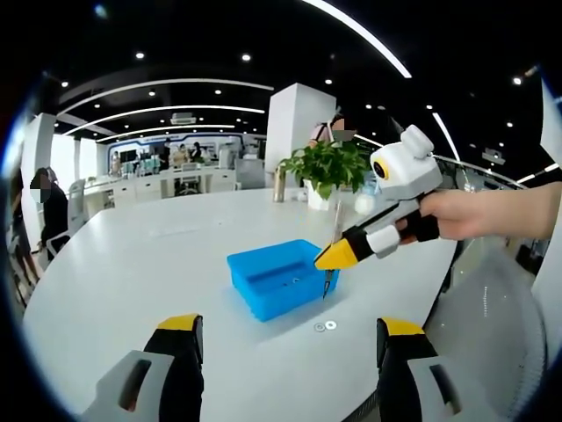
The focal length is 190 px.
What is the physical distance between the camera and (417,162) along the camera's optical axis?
0.155m

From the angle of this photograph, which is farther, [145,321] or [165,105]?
[165,105]

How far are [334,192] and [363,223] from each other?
56.2 cm

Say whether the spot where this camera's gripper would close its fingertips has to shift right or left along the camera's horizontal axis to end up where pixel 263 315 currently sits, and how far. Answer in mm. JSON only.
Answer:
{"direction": "left", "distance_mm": 40}

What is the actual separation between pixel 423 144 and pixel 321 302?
0.891ft

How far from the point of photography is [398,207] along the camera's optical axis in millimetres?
180

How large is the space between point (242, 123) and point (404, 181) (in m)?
5.376

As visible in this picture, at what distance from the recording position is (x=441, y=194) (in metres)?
0.150

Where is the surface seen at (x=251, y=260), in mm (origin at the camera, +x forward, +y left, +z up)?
(323, 70, -59)

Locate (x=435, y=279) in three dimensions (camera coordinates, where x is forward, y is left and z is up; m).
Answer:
(0.342, -0.357, -0.126)

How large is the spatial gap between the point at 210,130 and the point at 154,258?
527.5cm

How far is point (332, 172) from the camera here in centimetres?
70.9

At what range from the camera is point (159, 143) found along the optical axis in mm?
3595

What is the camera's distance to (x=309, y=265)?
0.378 metres

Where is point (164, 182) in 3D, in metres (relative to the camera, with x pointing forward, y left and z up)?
(2.254, 1.901, 0.687)

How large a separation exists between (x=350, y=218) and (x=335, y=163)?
0.236m

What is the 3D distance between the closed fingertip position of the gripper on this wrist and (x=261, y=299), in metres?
0.118

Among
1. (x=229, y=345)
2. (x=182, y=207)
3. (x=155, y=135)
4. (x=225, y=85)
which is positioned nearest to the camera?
(x=229, y=345)

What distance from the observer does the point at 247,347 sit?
0.195 metres

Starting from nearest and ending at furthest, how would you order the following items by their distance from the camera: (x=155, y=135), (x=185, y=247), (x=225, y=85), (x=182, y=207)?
(x=185, y=247), (x=182, y=207), (x=225, y=85), (x=155, y=135)

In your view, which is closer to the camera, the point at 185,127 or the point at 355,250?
the point at 355,250

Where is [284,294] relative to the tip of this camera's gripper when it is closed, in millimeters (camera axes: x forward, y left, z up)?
(125, 13, -33)

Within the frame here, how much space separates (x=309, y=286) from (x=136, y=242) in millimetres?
498

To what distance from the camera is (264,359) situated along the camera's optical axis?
18.2cm

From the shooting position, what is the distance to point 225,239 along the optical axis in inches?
18.89

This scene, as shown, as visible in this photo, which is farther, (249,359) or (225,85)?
(225,85)

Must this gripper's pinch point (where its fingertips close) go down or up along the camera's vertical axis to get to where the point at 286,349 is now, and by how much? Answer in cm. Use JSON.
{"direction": "down", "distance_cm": 9.5}
